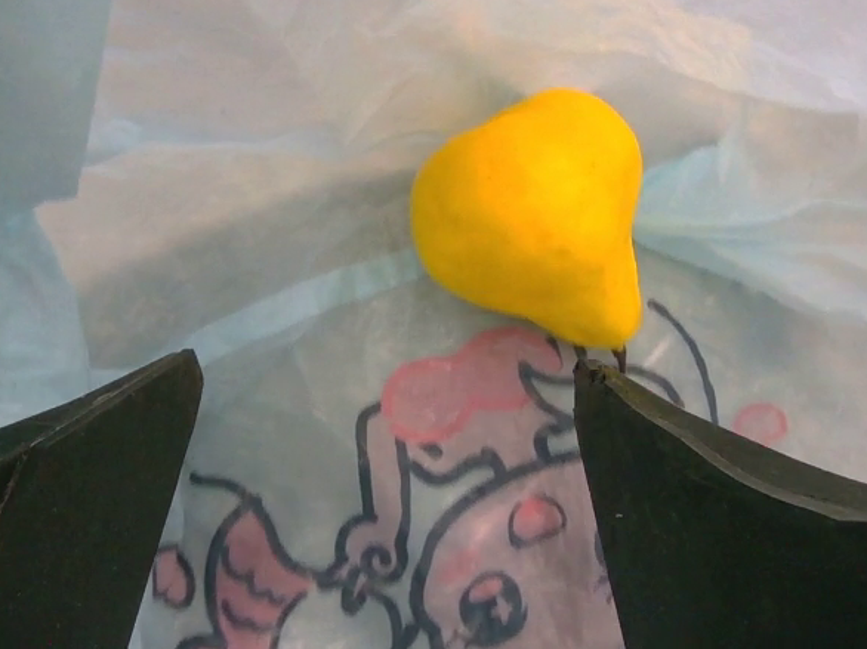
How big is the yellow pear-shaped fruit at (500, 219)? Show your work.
Physical size ≈ 6.6 cm
Opposite edges: (412, 219), (632, 219)
Size in the image = 632 − 412 = 220 px
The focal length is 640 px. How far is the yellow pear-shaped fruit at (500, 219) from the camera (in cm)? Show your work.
Distance = focal length × physical size / size in the image = 640 × 6.6 / 220 = 19.2 cm
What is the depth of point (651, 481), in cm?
10.2
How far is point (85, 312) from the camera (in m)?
0.214
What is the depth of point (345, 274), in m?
0.230
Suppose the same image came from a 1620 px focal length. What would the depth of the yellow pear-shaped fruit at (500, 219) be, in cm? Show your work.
Distance = focal length × physical size / size in the image = 1620 × 6.6 / 220 = 48.6 cm
